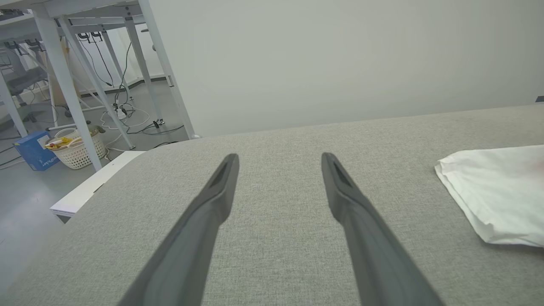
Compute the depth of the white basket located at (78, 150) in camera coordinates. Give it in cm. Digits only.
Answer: 110.1
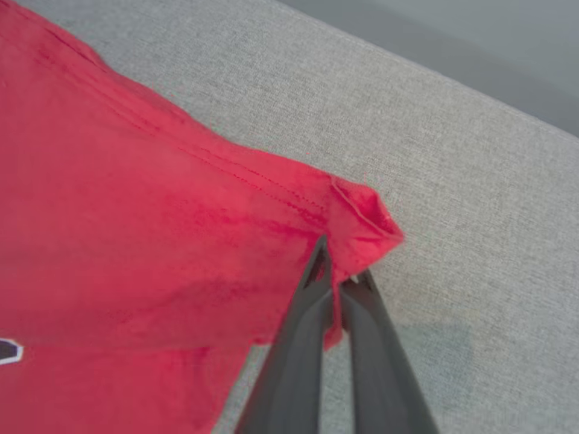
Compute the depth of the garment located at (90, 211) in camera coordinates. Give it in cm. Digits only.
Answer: 16.2
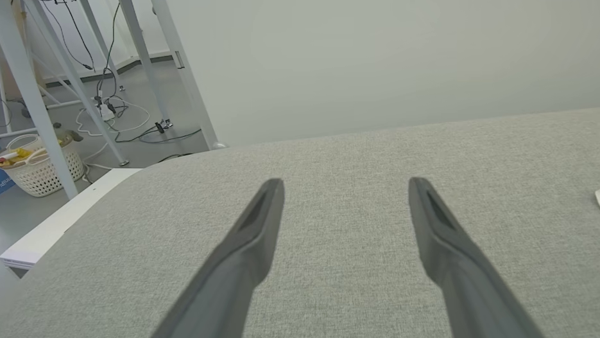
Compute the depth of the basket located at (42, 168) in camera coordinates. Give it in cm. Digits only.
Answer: 119.7
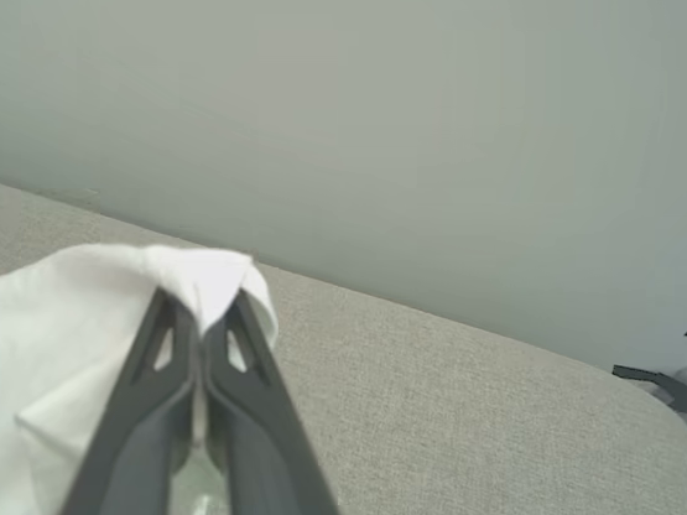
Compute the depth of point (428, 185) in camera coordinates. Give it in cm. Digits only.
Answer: 63.4
